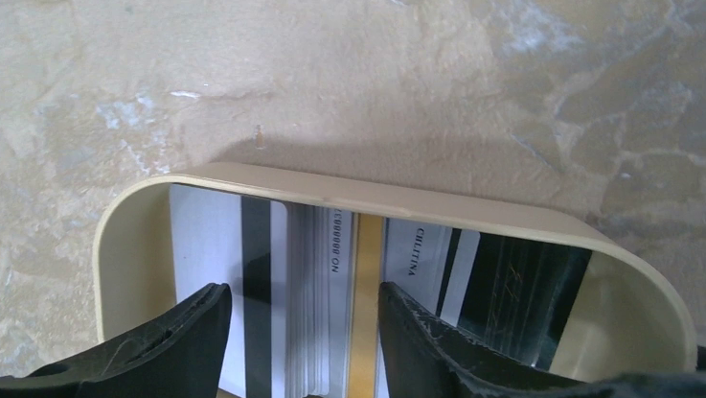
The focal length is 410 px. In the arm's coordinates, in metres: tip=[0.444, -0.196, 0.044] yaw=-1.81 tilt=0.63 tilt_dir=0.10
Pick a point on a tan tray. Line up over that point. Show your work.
Tan tray: pixel (627, 334)
Where the gripper would land: (304, 290)
Error right in the picture ≈ 0.110 m
Error up in the picture ≈ -0.009 m
Picture right, in the arm's axes = (cos(yaw), sin(yaw)) = (cos(-1.81), sin(-1.81)) = (-0.237, -0.972)
Picture up, in the arm's axes = (-sin(yaw), cos(yaw)) = (0.972, -0.237)
Move = error right × picture right + error up × picture up = 0.110 × (-0.237, -0.972) + (-0.009) × (0.972, -0.237) = (-0.035, -0.105) m
Goal = tip + move = (0.444, -0.196) + (-0.035, -0.105) = (0.409, -0.301) m
Length of the move = √((-0.035)² + (-0.105)²) = 0.111 m
Lined up already (within 0.02 m)? 0.111 ≥ 0.02, so no
